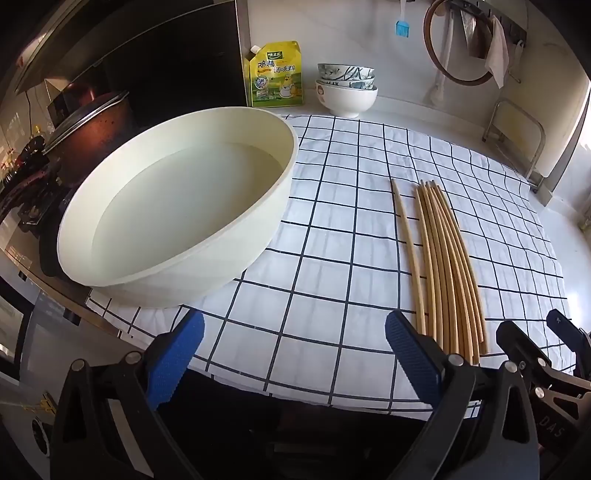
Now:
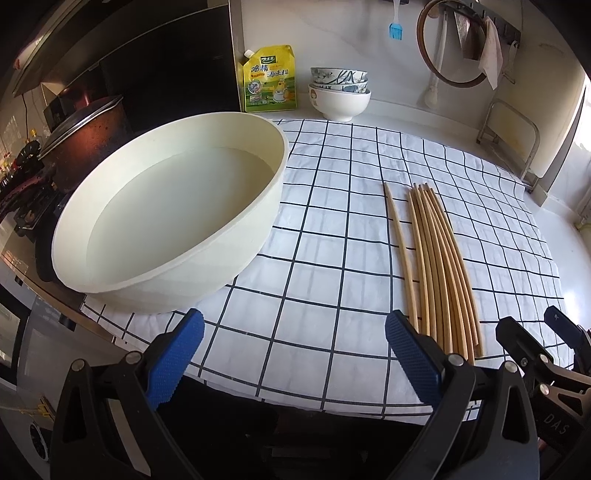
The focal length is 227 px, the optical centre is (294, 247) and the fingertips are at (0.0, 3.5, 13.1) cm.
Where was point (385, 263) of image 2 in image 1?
[393, 259]
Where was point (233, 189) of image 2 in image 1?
[240, 185]
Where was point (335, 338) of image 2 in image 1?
[344, 332]
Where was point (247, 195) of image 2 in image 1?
[253, 191]
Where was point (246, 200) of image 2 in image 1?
[253, 196]
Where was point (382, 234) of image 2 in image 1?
[390, 230]
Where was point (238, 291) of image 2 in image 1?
[247, 285]
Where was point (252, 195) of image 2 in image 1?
[261, 190]
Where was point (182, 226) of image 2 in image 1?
[189, 222]
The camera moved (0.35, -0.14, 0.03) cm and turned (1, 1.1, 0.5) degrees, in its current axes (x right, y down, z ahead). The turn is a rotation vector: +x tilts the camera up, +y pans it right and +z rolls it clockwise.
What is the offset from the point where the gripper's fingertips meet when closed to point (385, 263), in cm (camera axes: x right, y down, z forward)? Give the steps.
Same point in image 1: (393, 259)
Lens distortion: small
Corrected for the turn = (393, 259) rotated by (-1, -1.1, -0.5) degrees = (388, 262)
Shift in x = 388 - 385 = 3 px, too small to triangulate
Estimated depth ~ 20.7 cm
Right of the camera ~ 8.8 cm
Down from the camera ~ 1.5 cm
From the fingertips = (right, down, depth) - fingertips = (8.8, 1.5, 20.7) - (0.0, 3.5, 13.1) = (8.8, -2.0, 7.6) cm
Between the fingers? no
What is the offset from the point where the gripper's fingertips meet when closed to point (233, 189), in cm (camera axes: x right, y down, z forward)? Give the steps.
Same point in image 1: (240, 185)
Lens distortion: small
Corrected for the turn = (240, 185) rotated by (-1, -1.1, -0.5) degrees = (235, 189)
Shift in x = 235 - 233 = 2 px, too small to triangulate
Estimated depth ~ 24.2 cm
Right of the camera ~ -6.9 cm
Down from the camera ~ -6.5 cm
From the fingertips = (right, down, depth) - fingertips = (-6.9, -6.5, 24.2) - (0.0, 3.5, 13.1) = (-6.9, -10.0, 11.1) cm
Between the fingers? no
